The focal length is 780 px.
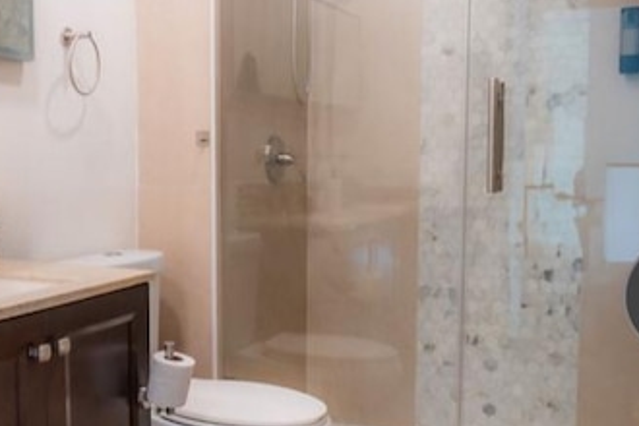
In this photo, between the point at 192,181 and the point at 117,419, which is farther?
the point at 192,181

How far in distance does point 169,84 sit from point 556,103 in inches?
51.9

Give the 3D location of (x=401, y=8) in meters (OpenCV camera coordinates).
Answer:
(0.29, -0.74, 2.93)

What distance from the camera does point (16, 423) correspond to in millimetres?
1295

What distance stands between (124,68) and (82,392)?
1.25m

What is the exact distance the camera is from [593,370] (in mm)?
2832

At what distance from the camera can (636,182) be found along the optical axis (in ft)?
8.93

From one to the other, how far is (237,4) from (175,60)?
0.93ft

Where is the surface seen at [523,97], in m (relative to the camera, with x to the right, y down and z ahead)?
(0.69, -0.39, 2.81)

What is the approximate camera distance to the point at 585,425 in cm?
285

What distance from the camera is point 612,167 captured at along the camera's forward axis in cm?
275

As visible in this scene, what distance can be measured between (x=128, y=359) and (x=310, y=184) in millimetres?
1476

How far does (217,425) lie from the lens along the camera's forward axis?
1891 mm

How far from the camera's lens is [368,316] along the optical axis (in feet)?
9.96

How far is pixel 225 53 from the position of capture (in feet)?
8.05

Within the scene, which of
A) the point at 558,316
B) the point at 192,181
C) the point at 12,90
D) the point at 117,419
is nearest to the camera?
the point at 117,419

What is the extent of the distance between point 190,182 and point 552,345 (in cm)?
141

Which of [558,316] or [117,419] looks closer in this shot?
[117,419]

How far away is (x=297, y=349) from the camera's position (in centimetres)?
297

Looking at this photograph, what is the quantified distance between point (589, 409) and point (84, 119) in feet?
6.48

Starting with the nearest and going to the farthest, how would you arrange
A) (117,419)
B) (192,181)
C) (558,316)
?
(117,419)
(192,181)
(558,316)

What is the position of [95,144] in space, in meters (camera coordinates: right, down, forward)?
(-0.67, -0.21, 2.27)

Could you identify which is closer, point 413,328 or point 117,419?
point 117,419
